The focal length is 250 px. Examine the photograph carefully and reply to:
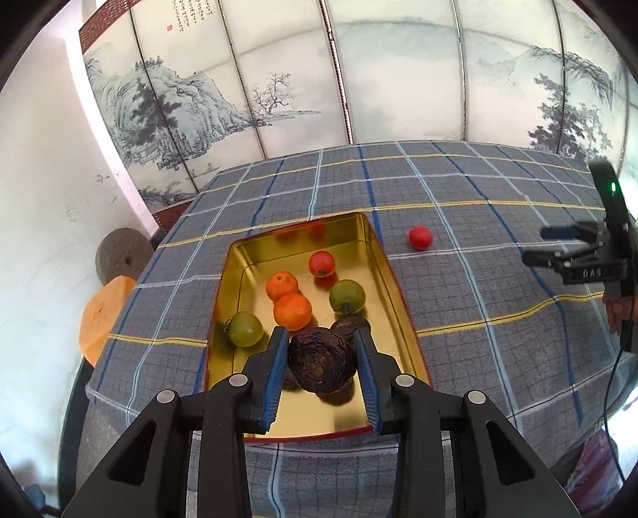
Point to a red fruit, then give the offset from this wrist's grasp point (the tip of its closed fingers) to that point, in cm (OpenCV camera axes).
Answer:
(322,263), offset (0.3, -4.1, 14.8)

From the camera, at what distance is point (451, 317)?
8.87 inches

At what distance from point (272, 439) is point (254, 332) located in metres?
0.115

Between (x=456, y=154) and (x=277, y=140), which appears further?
(x=277, y=140)

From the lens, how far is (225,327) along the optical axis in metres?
0.237

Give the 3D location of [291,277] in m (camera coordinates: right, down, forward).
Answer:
(-0.032, 0.009, 0.272)

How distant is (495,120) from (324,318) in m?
1.070

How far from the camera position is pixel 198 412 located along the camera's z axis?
0.204 feet

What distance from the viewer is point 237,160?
46.41 inches

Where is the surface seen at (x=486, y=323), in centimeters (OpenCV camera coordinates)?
(17.4, 5.7, 20.9)

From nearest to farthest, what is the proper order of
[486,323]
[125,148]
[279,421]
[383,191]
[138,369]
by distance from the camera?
[279,421]
[486,323]
[138,369]
[383,191]
[125,148]

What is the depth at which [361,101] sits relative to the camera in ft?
2.520

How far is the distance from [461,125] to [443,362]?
1.009 metres

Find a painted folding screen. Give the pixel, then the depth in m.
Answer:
[359, 80], 0.703 m

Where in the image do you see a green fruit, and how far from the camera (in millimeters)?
(245,329), 231 millimeters

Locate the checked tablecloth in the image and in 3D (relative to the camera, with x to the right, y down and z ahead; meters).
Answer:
(479, 279), at (0.189, 0.012, 0.247)

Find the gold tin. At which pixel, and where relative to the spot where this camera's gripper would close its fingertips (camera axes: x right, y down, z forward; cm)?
[239,275], offset (-10.5, -2.7, 17.9)

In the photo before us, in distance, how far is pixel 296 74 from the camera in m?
0.756

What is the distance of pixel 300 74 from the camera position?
2.458 feet

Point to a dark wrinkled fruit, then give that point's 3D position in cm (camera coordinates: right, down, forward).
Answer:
(321, 365), at (0.1, 4.4, 10.6)

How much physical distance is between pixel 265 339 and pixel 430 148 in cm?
59.4

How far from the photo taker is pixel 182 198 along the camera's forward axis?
136.5 centimetres

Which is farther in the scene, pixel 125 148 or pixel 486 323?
pixel 125 148
